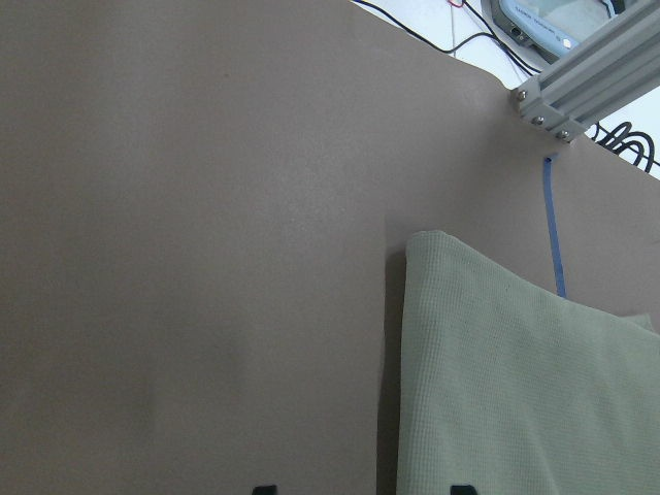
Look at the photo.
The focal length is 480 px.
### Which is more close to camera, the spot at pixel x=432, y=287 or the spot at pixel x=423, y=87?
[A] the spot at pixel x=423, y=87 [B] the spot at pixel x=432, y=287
[B]

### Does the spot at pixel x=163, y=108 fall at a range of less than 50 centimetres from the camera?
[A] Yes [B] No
[A]

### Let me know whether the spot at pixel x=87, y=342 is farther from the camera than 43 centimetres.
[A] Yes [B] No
[B]

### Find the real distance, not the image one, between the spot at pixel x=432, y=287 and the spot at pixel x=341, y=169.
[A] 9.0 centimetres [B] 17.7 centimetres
[A]

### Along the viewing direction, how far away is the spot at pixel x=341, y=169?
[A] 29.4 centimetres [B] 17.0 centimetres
[A]

